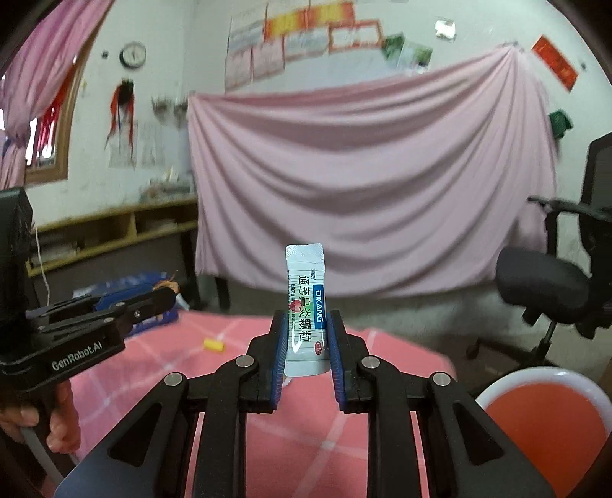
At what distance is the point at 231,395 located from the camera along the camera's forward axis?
2.39 inches

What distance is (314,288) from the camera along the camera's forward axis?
132 mm

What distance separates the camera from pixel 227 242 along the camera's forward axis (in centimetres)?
116.7

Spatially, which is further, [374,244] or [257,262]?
[257,262]

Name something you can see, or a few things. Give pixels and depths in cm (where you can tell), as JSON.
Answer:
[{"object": "core", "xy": [168, 285]}, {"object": "white sachet", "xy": [306, 306], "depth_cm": 12.5}, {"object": "yellow cylinder", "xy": [214, 344], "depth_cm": 29.1}]

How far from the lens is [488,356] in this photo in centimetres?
74.1

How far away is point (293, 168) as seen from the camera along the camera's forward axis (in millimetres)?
998

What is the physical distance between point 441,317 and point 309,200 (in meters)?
0.841

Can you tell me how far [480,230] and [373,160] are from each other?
21.53 inches

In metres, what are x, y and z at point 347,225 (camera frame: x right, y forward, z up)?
(0.183, 0.984, 0.128)

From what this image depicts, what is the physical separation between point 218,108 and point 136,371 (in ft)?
4.229

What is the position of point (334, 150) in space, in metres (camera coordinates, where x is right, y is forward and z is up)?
(0.133, 0.949, 0.459)

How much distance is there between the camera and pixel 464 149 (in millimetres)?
728

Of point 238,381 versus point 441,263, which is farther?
point 441,263

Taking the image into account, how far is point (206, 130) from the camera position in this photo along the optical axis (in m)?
1.078

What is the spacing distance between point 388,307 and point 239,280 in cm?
77.0

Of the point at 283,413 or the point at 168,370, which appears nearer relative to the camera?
the point at 283,413

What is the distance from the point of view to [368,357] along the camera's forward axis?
80 mm
